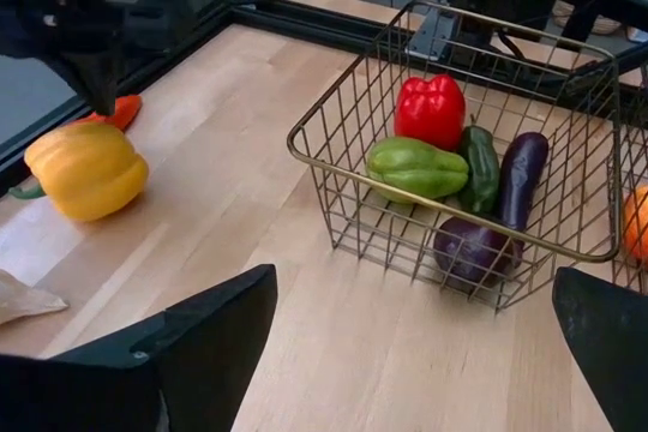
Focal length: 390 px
With x increasing rightward, is the step dx from the yellow pepper @ (88, 166) to the image centre positive?
Yes
If the yellow pepper @ (88, 166) were nudged away from the picture's centre line, which way would it travel, left or right?
Left
